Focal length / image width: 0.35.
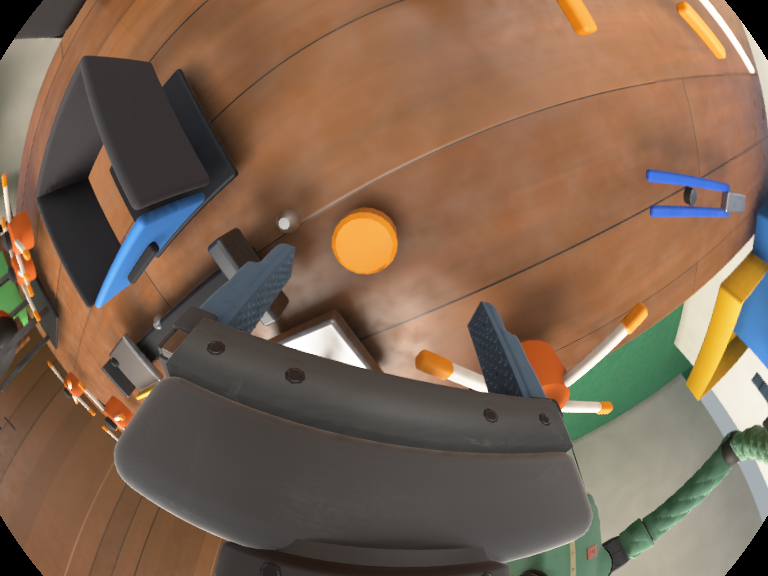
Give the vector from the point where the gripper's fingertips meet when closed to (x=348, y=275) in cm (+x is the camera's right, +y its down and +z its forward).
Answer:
(-3.6, -1.2, 10.6)

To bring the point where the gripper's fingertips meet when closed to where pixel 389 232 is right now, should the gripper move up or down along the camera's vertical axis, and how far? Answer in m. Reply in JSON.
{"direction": "up", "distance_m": 0.045}

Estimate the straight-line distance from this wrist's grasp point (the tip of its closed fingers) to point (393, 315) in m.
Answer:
0.130

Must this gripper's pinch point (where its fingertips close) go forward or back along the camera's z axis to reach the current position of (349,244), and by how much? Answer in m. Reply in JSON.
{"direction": "forward", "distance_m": 0.067}

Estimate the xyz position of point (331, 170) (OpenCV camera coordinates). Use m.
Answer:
(-0.045, -0.100, 0.211)

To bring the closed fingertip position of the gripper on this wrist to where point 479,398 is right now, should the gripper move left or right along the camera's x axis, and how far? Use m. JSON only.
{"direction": "right", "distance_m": 0.024}

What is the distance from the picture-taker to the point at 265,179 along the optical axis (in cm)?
21.5

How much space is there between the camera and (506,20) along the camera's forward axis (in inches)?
5.15

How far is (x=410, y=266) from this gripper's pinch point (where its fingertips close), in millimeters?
103

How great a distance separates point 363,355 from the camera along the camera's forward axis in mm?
270

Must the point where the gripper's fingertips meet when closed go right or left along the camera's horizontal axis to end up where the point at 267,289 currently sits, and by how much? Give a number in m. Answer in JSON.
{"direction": "left", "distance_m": 0.053}

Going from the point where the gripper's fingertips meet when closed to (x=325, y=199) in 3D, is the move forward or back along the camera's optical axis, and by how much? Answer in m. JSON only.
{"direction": "forward", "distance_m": 0.071}

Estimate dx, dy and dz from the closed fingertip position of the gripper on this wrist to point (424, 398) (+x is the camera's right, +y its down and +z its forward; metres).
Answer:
(0.008, 0.027, -0.091)

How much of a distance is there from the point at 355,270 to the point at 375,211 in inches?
2.11

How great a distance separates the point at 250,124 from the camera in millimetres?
189

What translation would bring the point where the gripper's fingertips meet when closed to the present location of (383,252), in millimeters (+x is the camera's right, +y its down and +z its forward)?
(-2, -30, 70)

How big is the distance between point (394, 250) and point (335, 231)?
52mm

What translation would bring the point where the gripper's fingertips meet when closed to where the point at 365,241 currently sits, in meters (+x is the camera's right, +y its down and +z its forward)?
(-0.017, -0.039, 0.066)

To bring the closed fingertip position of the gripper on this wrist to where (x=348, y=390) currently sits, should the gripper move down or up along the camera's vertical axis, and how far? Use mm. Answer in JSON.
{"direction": "down", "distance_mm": 23}

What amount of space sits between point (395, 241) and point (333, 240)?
5.2cm
